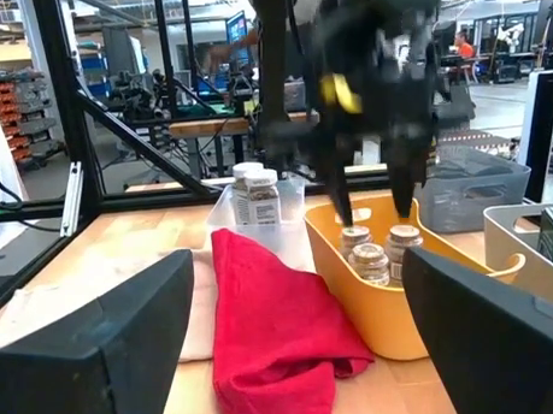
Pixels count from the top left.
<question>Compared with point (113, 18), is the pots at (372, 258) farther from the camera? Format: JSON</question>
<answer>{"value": false}</answer>
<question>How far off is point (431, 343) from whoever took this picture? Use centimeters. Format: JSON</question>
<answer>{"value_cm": 9.4}</answer>
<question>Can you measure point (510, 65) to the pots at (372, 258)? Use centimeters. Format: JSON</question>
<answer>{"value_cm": 317.4}</answer>
